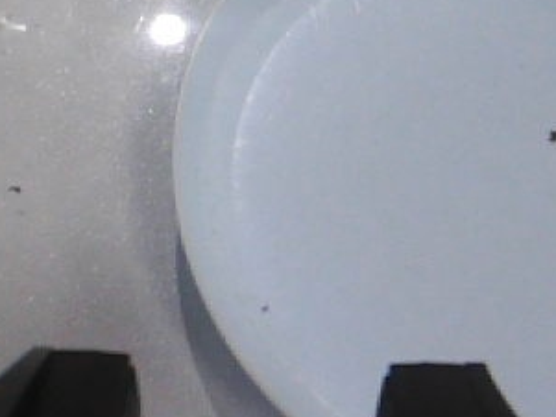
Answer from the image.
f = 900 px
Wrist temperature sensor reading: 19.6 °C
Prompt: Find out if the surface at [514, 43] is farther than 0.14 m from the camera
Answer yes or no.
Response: yes

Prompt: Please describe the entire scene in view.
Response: A pale, smooth plate rests on a light grey speckled surface, with a bright reflection visible on that surface. A few small dark specks are scattered over the plate and the surface. Two dark gripper tips appear at the bottom edge of the image.

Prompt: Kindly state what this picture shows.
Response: The picture shows a close view of part of a pale plate on a light grey surface, with two dark gripper tips at the bottom.

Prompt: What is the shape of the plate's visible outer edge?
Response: Curved and rounded.

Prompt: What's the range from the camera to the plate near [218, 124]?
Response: 0.264 m

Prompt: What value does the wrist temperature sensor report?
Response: The wrist temperature sensor reports 19.6 °C.

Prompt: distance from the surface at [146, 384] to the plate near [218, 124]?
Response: 0.078 m

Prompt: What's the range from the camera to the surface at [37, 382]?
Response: 0.105 m

